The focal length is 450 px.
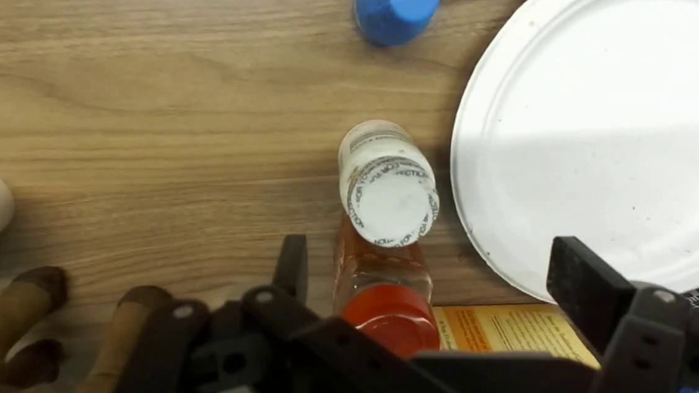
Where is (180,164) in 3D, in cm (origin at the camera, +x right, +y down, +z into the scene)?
(-10.2, -1.9, 27.3)

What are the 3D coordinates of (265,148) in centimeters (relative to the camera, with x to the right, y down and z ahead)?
(-5.0, -2.9, 27.2)

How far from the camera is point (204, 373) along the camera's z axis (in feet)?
0.352

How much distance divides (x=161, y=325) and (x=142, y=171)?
7.77 inches

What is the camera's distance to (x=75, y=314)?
30.8 cm

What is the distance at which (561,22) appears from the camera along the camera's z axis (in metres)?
0.240

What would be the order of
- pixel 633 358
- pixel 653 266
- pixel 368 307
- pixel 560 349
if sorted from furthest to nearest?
1. pixel 653 266
2. pixel 560 349
3. pixel 368 307
4. pixel 633 358

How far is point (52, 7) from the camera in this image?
0.241 meters

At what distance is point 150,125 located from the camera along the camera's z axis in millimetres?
265

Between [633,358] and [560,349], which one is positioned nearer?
[633,358]

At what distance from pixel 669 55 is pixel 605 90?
38 mm

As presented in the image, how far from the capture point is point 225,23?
9.70 inches

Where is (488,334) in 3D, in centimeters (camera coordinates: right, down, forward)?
(8.6, 8.6, 28.4)

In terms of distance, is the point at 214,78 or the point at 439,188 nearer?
the point at 214,78

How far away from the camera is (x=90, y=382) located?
23.3 centimetres

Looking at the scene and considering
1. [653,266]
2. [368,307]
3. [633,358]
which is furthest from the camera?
[653,266]

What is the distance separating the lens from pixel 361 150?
0.216m

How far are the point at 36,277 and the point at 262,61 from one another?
7.63 inches

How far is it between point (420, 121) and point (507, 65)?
5.6 centimetres

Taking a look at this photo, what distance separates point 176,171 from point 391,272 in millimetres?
149

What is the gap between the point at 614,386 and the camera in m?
0.078
